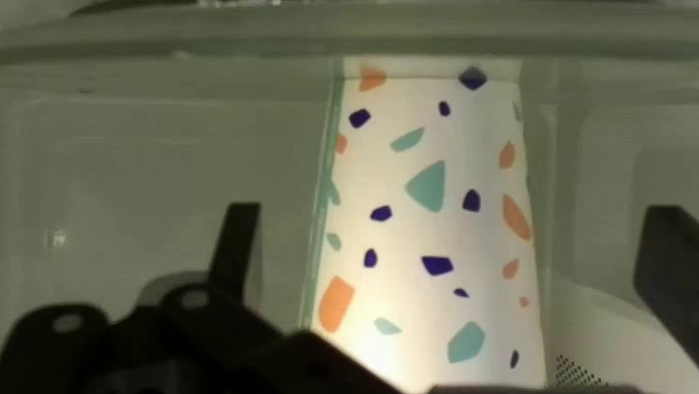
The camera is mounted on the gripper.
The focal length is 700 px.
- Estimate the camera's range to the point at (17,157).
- The point at (17,157) sits about 35.0 centimeters away.
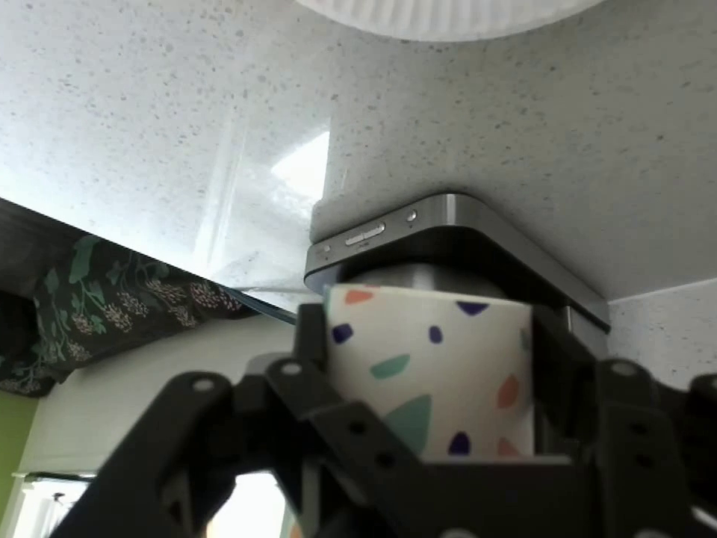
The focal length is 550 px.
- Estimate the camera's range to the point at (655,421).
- The point at (655,421) sits about 10.1 centimeters away.
